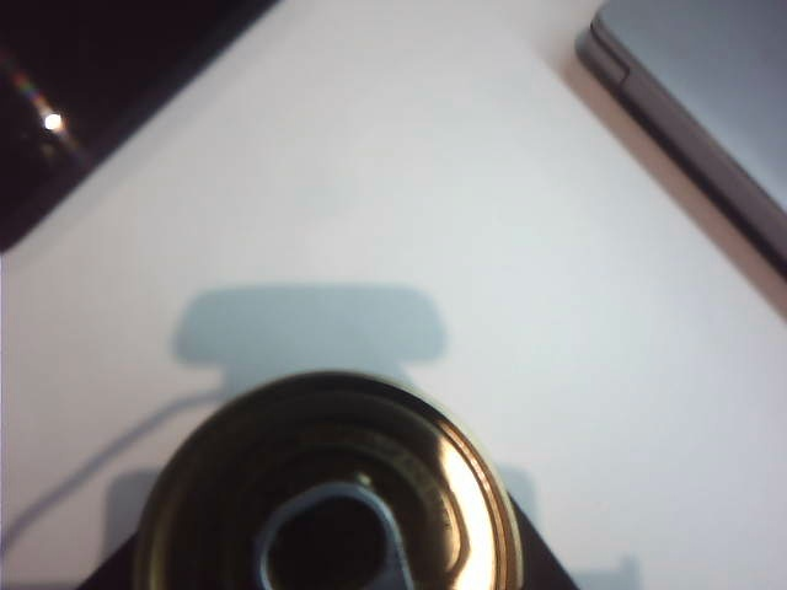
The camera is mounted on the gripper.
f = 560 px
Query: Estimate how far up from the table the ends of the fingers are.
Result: 3.1 inches
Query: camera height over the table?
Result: 7.1 inches
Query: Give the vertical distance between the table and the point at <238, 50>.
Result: 0.0 inches
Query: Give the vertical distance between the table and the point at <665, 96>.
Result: 0.7 inches
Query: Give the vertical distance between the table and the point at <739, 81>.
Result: 0.8 inches
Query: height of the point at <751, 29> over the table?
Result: 0.8 inches
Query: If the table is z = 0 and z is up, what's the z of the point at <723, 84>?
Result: 0.8 inches
